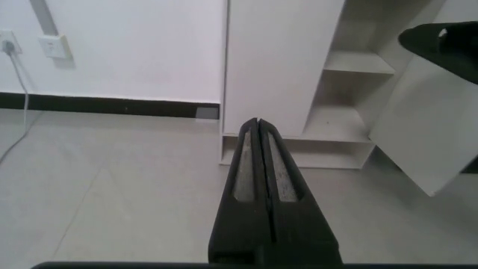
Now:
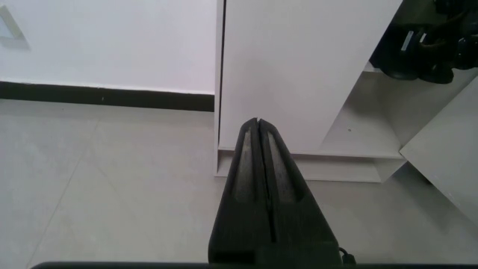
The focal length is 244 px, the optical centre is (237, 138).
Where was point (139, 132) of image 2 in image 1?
[156, 133]
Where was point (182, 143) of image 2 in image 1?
[192, 140]
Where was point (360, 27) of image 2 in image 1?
[317, 35]
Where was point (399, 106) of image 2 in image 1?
[363, 103]
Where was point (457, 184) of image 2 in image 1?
[408, 152]
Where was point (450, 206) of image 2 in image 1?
[417, 185]
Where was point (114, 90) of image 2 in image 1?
[137, 101]
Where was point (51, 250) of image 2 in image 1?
[89, 217]
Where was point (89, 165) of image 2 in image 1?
[116, 157]
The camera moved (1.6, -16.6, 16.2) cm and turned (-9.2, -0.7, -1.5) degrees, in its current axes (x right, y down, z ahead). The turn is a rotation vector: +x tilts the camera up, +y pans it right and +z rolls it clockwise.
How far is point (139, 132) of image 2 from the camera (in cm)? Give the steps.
Match in image 1: (156, 133)
Lens distortion: small
Corrected for the turn = (156, 133) rotated by (9.2, 0.7, 1.5) degrees = (159, 91)
Shift in y = 91 - 132 = -41 px
Pixels from centre = 91 - 138 = -47 px
Depth = (focal length * move down - pixels from centre * move ahead) / shift = (244 * (-16.6) - (-47) * 16.2) / (-41) = (-4050.4 - (-761.4)) / (-41) = -3289 / (-41) = 80.2 cm
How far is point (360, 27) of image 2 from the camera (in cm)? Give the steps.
Match in image 1: (317, 35)
Lens distortion: small
Corrected for the turn = (317, 35) rotated by (9.2, 0.7, 1.5) degrees = (331, -13)
Shift in y = -13 - 27 = -40 px
Pixels from centre = -13 - 138 = -151 px
Depth = (focal length * move down - pixels from centre * move ahead) / shift = (244 * (-16.6) - (-151) * 16.2) / (-40) = (-4050.4 - (-2446.2)) / (-40) = -1604.2 / (-40) = 40.1 cm
